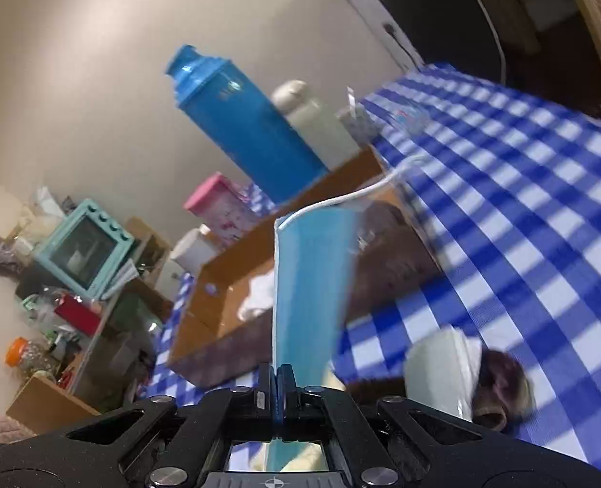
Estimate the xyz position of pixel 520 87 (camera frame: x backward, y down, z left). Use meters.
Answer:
(-0.899, -0.512, -0.692)

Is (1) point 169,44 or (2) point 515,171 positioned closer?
(2) point 515,171

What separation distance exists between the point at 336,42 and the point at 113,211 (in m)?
1.146

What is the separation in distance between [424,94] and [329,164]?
0.271 metres

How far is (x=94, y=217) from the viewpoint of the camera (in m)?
1.319

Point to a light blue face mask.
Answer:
(308,281)

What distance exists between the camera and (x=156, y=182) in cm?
138.6

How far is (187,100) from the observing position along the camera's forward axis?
0.542 meters

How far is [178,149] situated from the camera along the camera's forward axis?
52.19 inches

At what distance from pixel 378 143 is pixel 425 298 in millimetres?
389

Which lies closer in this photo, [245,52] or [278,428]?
[278,428]

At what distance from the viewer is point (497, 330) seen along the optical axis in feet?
0.794

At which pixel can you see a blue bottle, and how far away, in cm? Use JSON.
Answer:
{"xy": [245, 131], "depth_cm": 57.2}

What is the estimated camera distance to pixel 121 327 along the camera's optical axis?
1257 mm

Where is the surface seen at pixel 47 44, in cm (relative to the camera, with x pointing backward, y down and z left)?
(-103.6, -87.1, 99.9)

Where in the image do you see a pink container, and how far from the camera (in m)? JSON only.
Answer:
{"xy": [222, 207], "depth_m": 0.655}

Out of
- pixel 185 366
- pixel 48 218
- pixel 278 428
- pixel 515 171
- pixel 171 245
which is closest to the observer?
pixel 278 428

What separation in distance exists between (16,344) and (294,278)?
1.233 meters

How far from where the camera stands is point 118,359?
3.779 ft

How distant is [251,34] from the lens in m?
1.122
